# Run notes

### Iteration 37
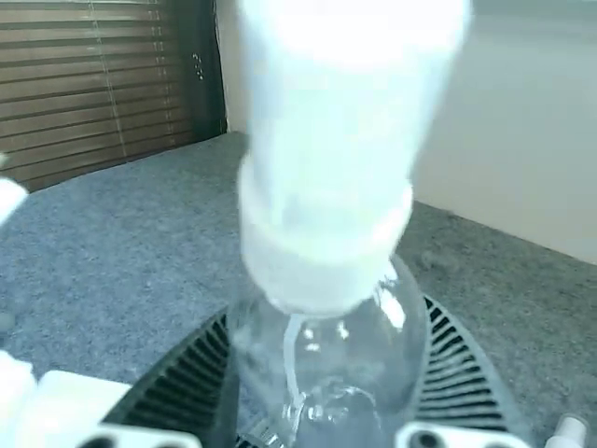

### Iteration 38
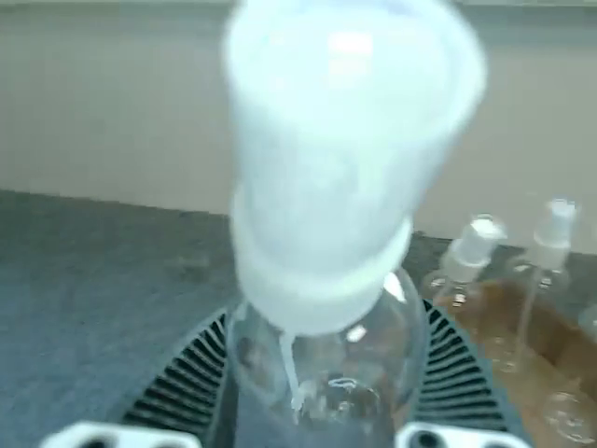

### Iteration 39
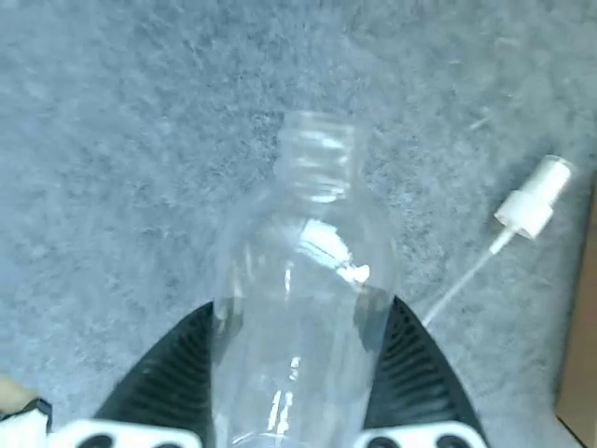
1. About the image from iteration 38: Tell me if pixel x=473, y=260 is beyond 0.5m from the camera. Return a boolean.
False
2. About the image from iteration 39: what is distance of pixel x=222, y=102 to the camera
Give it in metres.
0.221m.
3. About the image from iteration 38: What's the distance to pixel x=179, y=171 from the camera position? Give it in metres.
0.532m.
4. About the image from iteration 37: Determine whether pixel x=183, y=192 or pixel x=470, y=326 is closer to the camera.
Pixel x=470, y=326.
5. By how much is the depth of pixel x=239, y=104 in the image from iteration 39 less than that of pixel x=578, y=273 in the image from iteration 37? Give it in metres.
0.204m.
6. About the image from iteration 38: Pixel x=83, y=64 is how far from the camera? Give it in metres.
0.494m.
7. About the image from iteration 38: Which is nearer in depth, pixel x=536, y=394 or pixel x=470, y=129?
Pixel x=536, y=394.
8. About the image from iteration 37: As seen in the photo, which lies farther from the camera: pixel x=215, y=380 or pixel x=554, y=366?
Pixel x=554, y=366.
